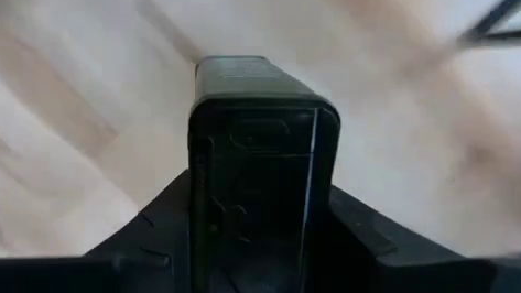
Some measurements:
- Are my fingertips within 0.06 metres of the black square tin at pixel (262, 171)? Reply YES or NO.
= YES.
